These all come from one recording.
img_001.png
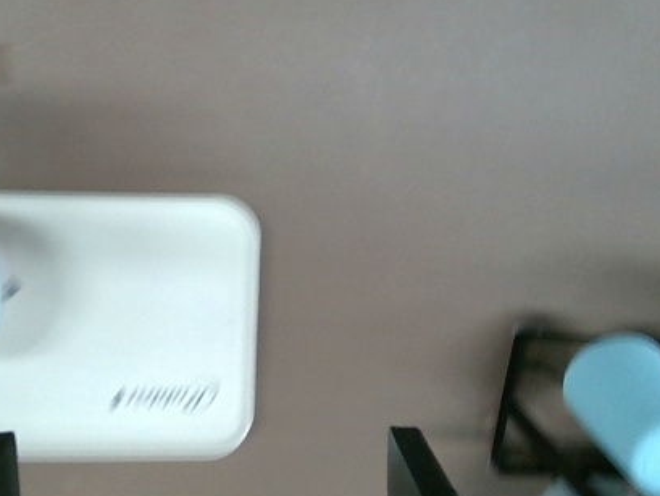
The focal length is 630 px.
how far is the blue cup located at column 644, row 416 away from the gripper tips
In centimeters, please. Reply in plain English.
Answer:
About 35.2 cm from the blue cup located at column 644, row 416.
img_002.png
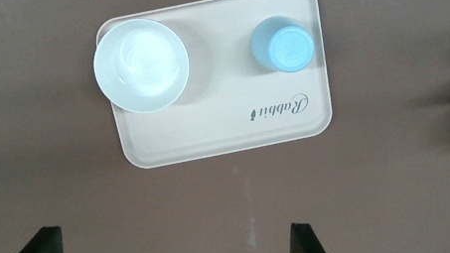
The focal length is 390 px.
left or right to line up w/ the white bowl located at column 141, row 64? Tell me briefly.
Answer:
Left!
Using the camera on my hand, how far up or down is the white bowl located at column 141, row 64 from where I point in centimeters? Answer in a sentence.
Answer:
It's 6.0 cm up.
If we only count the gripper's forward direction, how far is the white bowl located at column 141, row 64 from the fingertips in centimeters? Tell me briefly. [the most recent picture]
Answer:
36.3 cm from the fingertips.
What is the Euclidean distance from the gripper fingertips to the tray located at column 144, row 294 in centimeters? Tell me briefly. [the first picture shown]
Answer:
Estimated at 34.3 cm.
